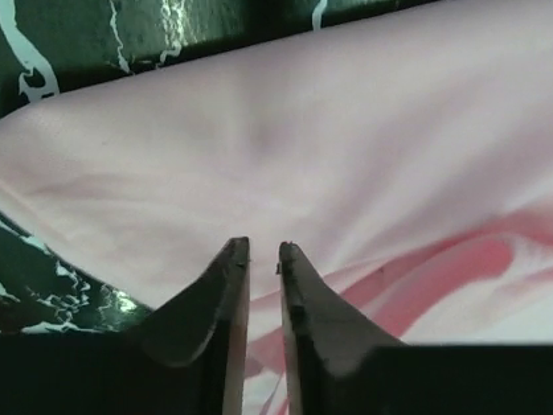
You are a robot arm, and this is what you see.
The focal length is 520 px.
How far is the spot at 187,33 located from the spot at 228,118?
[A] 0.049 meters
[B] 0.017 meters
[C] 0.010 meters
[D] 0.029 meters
[D] 0.029 meters
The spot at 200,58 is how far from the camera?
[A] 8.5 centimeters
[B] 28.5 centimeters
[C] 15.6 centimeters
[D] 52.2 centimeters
[C] 15.6 centimeters
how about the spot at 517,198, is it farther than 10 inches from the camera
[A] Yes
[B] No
[B] No
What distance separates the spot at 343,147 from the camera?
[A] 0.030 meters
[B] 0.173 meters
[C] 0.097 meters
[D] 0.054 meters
[B] 0.173 meters
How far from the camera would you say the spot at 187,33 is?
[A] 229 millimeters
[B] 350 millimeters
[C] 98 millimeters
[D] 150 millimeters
[D] 150 millimeters
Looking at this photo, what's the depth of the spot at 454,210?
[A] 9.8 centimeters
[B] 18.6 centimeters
[B] 18.6 centimeters
